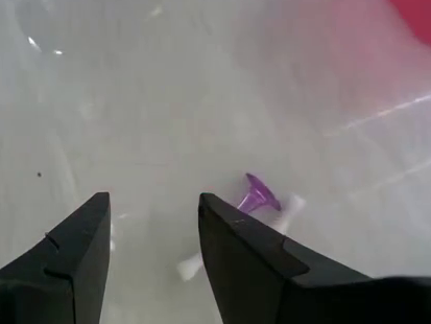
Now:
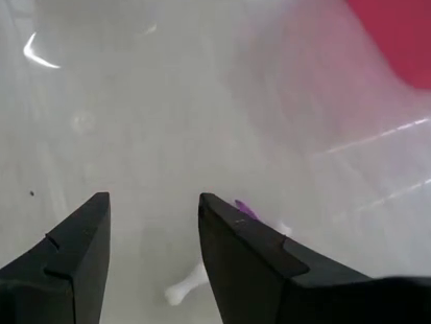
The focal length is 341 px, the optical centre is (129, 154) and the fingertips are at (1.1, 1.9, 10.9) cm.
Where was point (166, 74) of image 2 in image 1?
[173, 56]
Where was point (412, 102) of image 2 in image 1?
out of view
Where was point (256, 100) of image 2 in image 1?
[266, 77]
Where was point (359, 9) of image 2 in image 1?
out of view
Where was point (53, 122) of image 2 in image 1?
[60, 108]
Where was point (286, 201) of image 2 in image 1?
[300, 176]
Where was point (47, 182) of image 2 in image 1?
[55, 164]
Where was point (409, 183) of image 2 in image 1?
out of view
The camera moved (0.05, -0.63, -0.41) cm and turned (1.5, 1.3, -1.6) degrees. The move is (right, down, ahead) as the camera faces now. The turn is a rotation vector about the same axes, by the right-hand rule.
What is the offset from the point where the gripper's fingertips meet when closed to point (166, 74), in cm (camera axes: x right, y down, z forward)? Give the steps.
Match in image 1: (173, 56)
Lens distortion: small
With the camera's turn undone = (173, 56) rotated by (-1.5, -1.3, 1.6) degrees = (167, 67)
Shift in y = 67 − 74 = -7 px, too small to triangulate
Depth by eye ≈ 21.0 cm
Right of the camera = (x − centre x) × depth ÷ focal length = (166 − 129) × 21.0 ÷ 341 = 2.3 cm
Down from the camera = (y − centre y) × depth ÷ focal length = (74 − 154) × 21.0 ÷ 341 = -4.9 cm
Offset = (right, down, depth) − fingertips = (2.3, -4.9, 21.0) − (1.1, 1.9, 10.9) = (1.2, -6.8, 10.1) cm
Between the fingers? no
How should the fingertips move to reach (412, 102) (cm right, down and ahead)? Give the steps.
Match in image 1: out of view, so can't triangulate
Depth by eye ≈ 19.7 cm
Right of the camera ≈ 16.6 cm
Down from the camera ≈ -3.0 cm
Offset = (right, down, depth) − fingertips = (16.6, -3.0, 19.7) − (1.1, 1.9, 10.9) = (15.5, -4.9, 8.8) cm
Between the fingers? no
